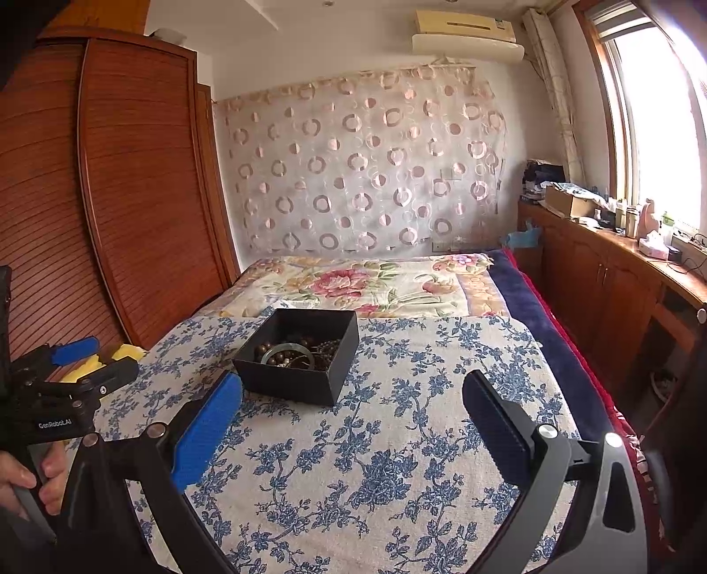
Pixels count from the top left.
The camera is separated from pixel <503, 254> by 4 ft.
Of pixel <340, 174> and pixel <321, 338>, the camera is closer to pixel <321, 338>.
Measured from the camera, pixel <431, 109> is 5 ft away.
The camera depth at pixel <314, 254> is 8 ft.
